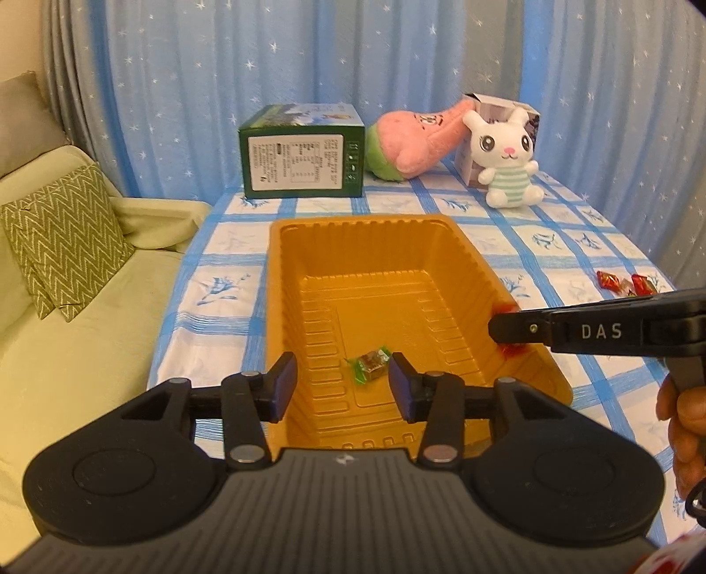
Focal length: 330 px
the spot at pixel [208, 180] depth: 1038 mm
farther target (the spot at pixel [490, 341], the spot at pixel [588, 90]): the spot at pixel [588, 90]
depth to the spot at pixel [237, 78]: 777 mm
